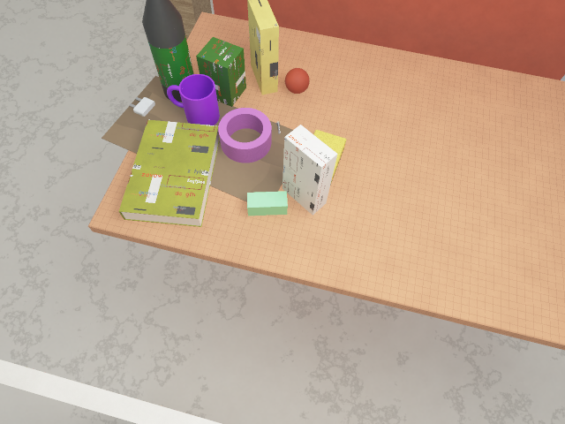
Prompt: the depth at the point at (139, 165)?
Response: Around 83.5 cm.

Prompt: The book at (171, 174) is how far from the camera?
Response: Maybe 82.7 cm.

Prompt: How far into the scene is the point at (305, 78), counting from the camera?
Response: It's about 94.1 cm away.

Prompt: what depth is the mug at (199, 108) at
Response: 86.7 cm.

